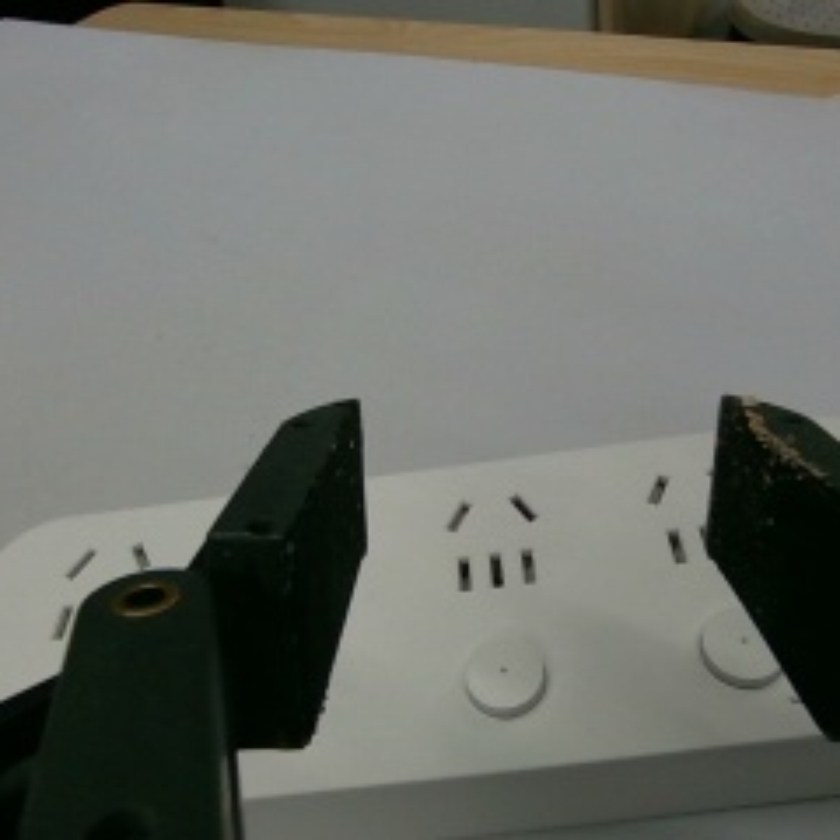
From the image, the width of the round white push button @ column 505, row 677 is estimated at 1.3 cm.
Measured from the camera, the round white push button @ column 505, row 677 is 13.3 cm away.
